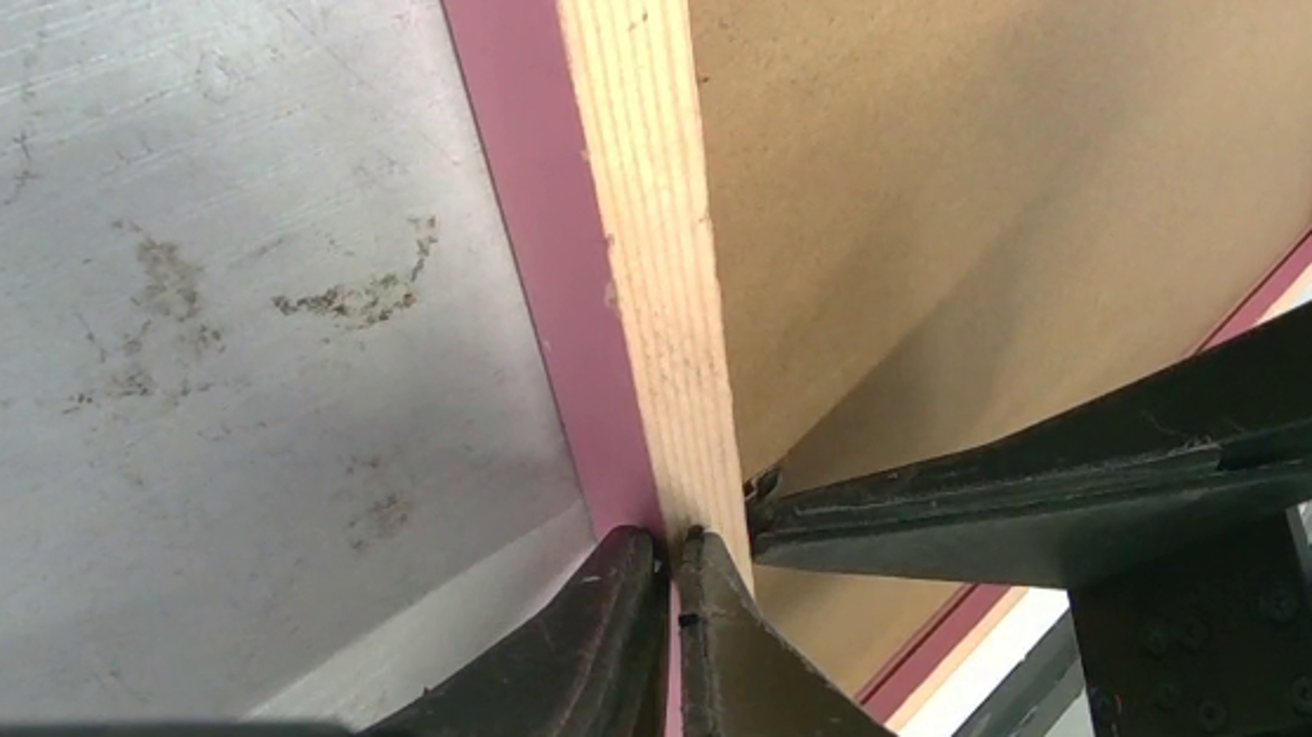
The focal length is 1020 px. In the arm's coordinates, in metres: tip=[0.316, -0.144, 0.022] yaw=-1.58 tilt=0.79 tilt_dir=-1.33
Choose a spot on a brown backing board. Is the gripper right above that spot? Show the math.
Brown backing board: pixel (1037, 50)
Where the gripper would land: (596, 493)
Error right in the image ≈ 0.099 m
Error up in the image ≈ 0.046 m
Image right, in the arm's axes = (cos(yaw), sin(yaw)) = (cos(-1.58), sin(-1.58)) = (-0.009, -1.000)
Image up, in the arm's axes = (-sin(yaw), cos(yaw)) = (1.000, -0.009)
Move = error right × image right + error up × image up = 0.099 × (-0.009, -1.000) + 0.046 × (1.000, -0.009) = (0.045, -0.099) m
New position = tip + move = (0.316, -0.144) + (0.045, -0.099) = (0.361, -0.243) m
Length of the move = √(0.045² + (-0.099)²) = 0.109 m
Lined up (within 0.02 m)? 0.109 ≥ 0.02, so no
